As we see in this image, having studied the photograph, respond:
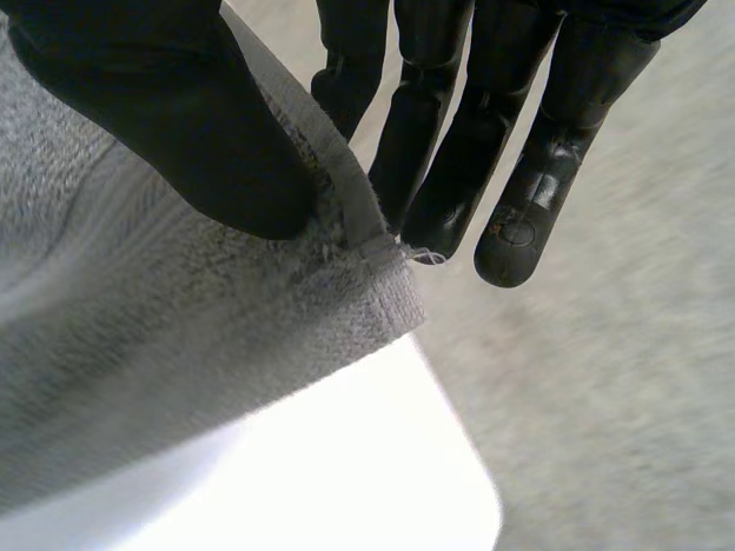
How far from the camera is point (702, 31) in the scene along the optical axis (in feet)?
1.657

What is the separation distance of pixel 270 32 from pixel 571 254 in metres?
0.591

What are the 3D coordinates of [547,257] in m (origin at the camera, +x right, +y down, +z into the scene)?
(0.239, -0.025, 0.621)

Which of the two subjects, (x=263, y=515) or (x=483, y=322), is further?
(x=483, y=322)

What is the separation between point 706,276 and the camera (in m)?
0.541

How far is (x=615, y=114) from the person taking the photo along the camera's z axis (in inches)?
21.86

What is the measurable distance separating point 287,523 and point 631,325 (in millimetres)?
470

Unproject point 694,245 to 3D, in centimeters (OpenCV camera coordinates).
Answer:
(38.2, -3.5, 54.1)

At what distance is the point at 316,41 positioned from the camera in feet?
2.387

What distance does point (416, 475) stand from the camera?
57.0cm

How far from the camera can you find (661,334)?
57.3 cm

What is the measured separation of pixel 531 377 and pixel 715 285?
0.814ft

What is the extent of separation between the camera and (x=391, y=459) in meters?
0.547

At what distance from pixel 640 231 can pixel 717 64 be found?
0.193 meters

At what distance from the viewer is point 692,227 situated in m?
0.539

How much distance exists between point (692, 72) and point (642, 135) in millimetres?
78

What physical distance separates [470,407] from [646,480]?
242mm

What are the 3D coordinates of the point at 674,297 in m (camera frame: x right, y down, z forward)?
(0.371, 0.026, 0.559)

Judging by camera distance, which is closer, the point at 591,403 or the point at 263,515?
the point at 263,515

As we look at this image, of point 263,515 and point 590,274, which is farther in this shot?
point 590,274

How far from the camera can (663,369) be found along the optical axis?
0.577 m
